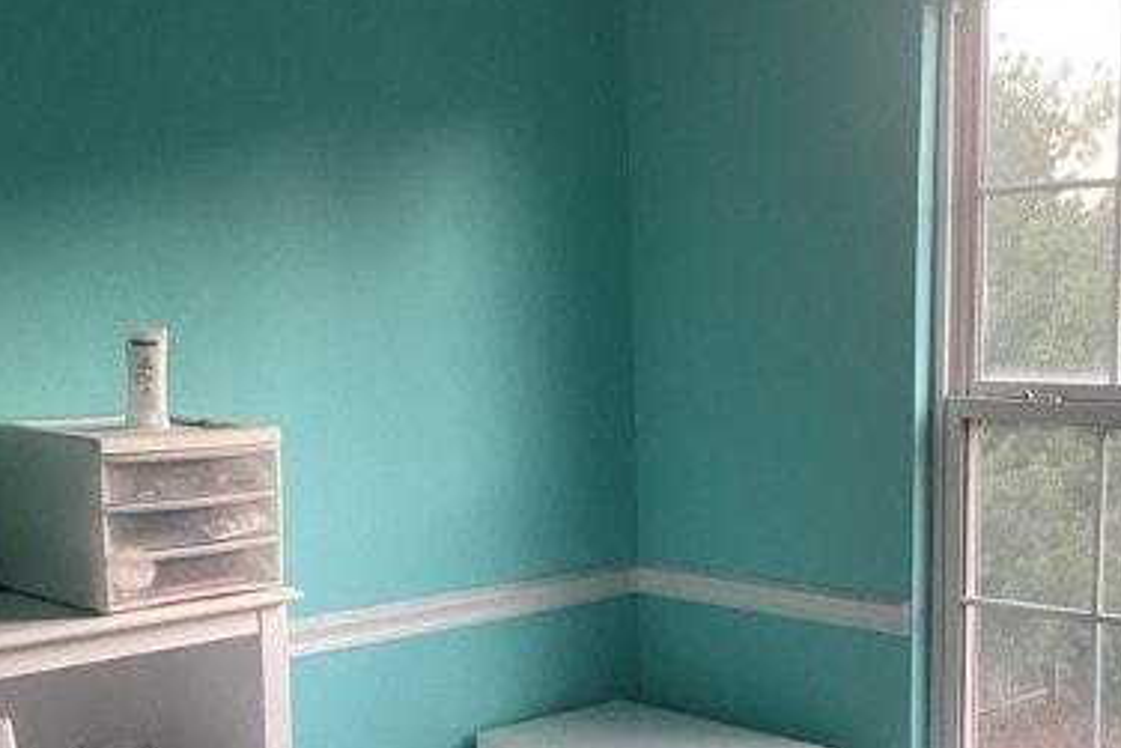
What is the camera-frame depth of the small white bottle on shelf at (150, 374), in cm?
245.3
